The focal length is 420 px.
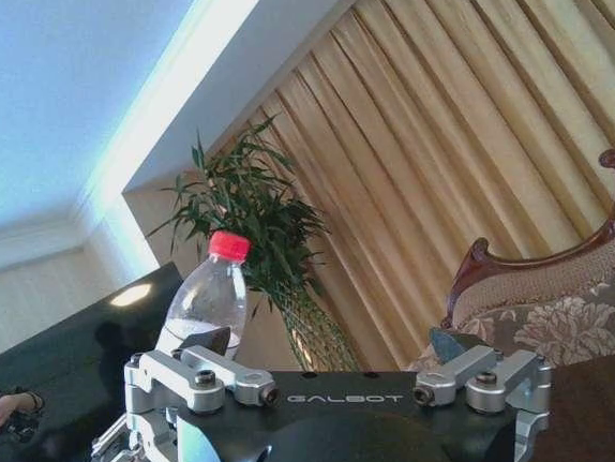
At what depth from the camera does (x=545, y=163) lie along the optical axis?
2.023m

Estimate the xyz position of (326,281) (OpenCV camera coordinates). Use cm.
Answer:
(13.4, 35.8, 298.0)

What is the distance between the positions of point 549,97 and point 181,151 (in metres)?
2.142

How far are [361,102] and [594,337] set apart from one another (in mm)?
1746

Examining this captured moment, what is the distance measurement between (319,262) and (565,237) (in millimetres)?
1520

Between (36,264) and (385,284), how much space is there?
8.416 feet

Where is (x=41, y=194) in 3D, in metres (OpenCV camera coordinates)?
(-1.741, -0.238, 2.740)

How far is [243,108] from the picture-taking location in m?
2.774

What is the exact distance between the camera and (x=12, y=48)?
5.374 ft

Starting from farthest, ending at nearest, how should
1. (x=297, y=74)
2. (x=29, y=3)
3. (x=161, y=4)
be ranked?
(x=297, y=74) > (x=161, y=4) > (x=29, y=3)

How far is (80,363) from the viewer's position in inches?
93.09

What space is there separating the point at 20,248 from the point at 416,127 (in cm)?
288.9

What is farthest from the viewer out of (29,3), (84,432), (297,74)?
(297,74)

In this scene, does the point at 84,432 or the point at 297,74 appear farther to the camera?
the point at 297,74

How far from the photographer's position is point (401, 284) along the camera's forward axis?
2.657 m

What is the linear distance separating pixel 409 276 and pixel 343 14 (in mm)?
1616

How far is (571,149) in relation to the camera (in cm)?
194.5

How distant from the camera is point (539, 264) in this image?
165.1 centimetres

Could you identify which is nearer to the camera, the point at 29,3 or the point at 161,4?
the point at 29,3

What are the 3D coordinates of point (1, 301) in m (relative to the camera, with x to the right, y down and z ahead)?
(-2.125, 0.492, 2.894)

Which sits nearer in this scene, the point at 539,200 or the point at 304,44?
the point at 539,200

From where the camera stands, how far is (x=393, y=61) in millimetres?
2356

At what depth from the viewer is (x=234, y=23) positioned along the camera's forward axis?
6.312 ft
